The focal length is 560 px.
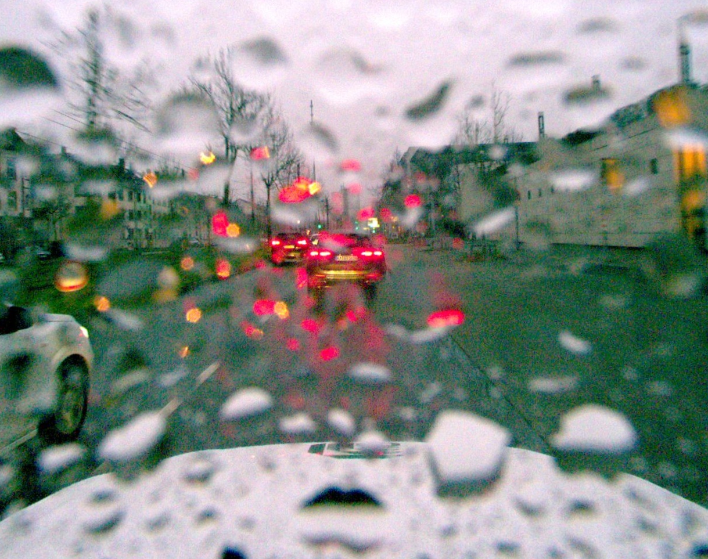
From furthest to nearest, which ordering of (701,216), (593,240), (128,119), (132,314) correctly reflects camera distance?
1. (593,240)
2. (701,216)
3. (128,119)
4. (132,314)

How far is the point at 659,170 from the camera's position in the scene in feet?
73.6

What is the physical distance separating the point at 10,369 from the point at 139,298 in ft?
26.3

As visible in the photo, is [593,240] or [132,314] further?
[593,240]

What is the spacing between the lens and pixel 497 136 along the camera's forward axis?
24809mm

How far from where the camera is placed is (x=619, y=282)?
12.5 metres

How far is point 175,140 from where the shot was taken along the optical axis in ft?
81.0

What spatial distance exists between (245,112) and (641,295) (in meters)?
17.3

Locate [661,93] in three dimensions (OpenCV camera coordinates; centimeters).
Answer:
(1257, -753, 2264)

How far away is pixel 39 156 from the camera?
396 inches

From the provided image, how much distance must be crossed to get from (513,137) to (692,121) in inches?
409

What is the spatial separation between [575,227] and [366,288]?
2292cm

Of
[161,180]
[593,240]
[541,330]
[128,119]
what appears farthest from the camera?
[161,180]

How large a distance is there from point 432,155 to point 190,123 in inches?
727

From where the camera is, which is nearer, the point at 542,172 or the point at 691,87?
the point at 691,87

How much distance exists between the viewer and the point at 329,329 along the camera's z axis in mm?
12485

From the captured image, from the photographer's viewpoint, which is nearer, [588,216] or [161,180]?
[588,216]

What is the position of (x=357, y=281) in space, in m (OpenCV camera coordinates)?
(0.05, 0.02, 12.51)

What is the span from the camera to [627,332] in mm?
7398

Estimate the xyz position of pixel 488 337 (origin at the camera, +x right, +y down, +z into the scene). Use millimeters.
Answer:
(1810, 759, 7748)

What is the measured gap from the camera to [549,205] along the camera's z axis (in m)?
35.7

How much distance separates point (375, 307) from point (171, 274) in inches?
363

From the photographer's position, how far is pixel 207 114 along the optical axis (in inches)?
987
